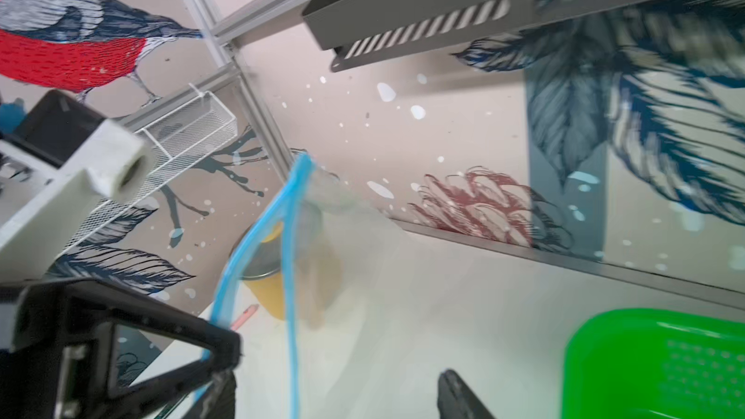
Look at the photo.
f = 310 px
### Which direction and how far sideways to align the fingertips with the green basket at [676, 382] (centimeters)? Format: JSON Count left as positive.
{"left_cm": -28.3}

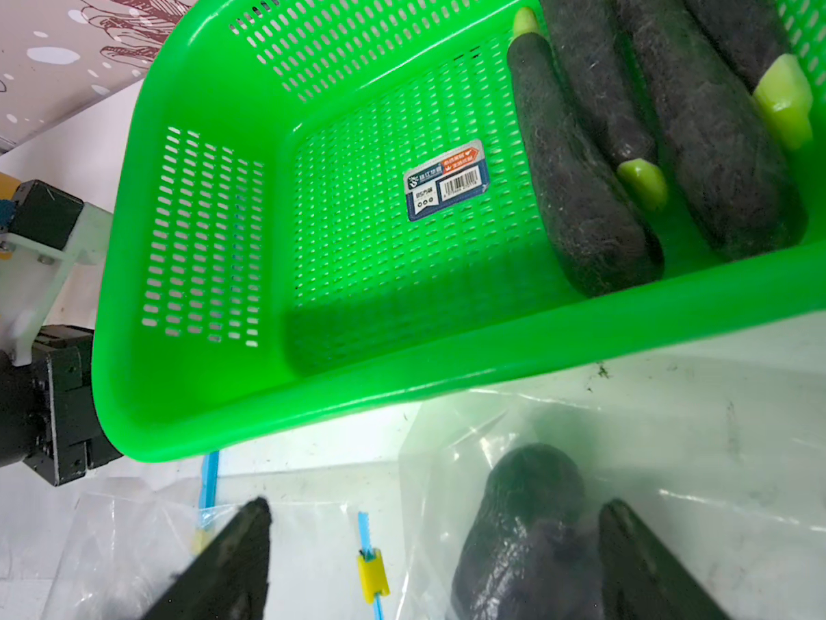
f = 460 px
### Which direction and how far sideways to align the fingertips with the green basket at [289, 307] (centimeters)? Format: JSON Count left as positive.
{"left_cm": 10.1}

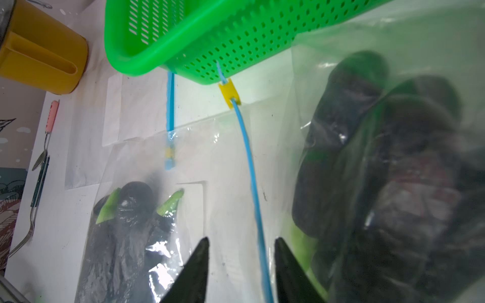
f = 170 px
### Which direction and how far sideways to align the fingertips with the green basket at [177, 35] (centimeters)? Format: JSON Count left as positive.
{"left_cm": 4.4}

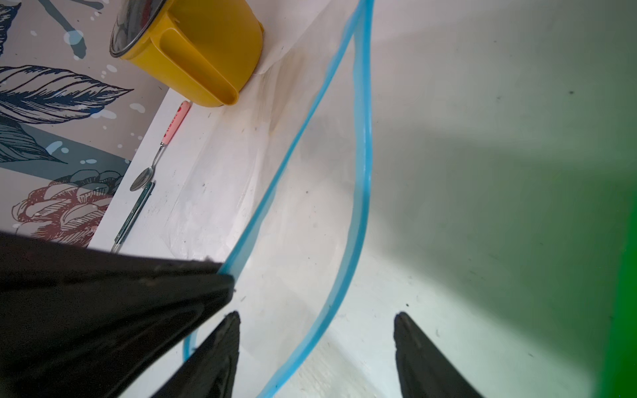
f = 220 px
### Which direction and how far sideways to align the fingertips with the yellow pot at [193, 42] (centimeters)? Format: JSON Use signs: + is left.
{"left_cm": 13.9}

